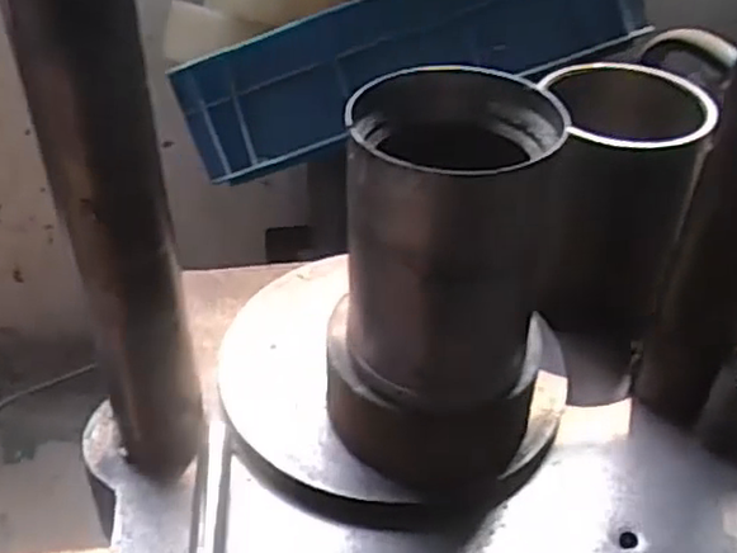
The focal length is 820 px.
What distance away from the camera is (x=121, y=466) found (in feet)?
1.92

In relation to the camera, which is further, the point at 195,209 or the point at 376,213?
the point at 195,209

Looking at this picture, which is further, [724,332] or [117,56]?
[724,332]

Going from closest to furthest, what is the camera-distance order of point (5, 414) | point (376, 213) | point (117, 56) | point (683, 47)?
point (117, 56)
point (376, 213)
point (683, 47)
point (5, 414)

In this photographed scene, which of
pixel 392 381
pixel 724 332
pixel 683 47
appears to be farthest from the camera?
pixel 683 47

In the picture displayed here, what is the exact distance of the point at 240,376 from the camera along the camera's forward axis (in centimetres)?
62.4

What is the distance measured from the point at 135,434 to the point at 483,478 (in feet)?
0.80

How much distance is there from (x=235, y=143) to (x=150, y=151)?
31.5 cm

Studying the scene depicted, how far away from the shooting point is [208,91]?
2.496 feet

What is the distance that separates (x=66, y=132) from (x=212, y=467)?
259 millimetres

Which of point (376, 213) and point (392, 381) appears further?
point (392, 381)

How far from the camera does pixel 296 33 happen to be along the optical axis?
74.7cm

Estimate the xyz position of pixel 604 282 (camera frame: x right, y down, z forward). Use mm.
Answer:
(201, 5, 711)

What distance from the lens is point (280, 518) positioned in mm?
565

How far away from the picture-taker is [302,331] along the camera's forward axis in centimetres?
66.2

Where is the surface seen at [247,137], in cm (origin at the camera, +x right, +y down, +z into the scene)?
(-11.3, -13.1, 76.9)

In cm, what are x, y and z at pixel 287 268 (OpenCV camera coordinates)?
(-7.4, -0.7, 74.4)

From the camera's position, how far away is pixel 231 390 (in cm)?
61.3

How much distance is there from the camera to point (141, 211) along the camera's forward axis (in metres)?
0.47

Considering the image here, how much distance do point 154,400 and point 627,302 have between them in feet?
1.30

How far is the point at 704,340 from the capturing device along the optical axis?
58.2cm

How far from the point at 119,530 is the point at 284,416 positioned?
136 millimetres

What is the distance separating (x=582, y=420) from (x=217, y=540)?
29.3 cm
